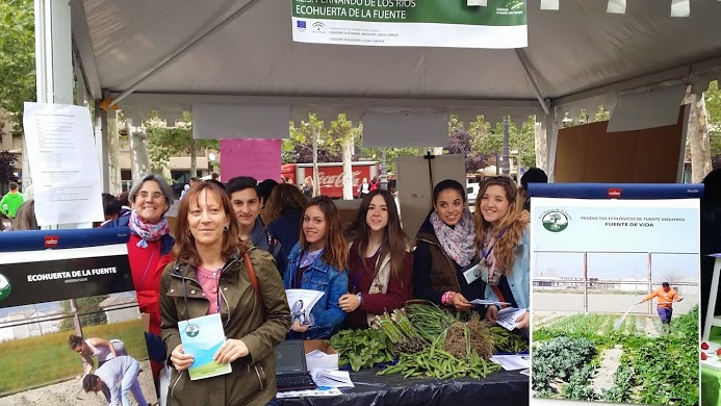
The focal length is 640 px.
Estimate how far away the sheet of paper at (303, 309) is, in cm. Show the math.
Opposite edges: (285, 294), (324, 294)
Real span ≈ 17.6 cm
Span in the image = 324 - 285 = 39 px
Distance = focal length × real span / span in the image = 640 × 17.6 / 39 = 288.8 cm
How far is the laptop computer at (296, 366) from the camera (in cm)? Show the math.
Opposite edges: (295, 339), (295, 390)
Real span ≈ 22.3 cm
Span in the image = 390 - 339 = 51 px
Distance = focal length × real span / span in the image = 640 × 22.3 / 51 = 279.8 cm
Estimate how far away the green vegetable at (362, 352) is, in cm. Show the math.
Opposite edges: (333, 346), (389, 346)
Real span ≈ 26.1 cm
Span in the image = 389 - 333 = 56 px
Distance = focal length × real span / span in the image = 640 × 26.1 / 56 = 298.3 cm
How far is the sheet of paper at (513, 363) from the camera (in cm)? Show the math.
Opposite edges: (491, 360), (529, 359)
Real span ≈ 17.6 cm
Span in the image = √((529 - 491)² + (360 - 359)²) = 38 px
Distance = focal length × real span / span in the image = 640 × 17.6 / 38 = 296.4 cm
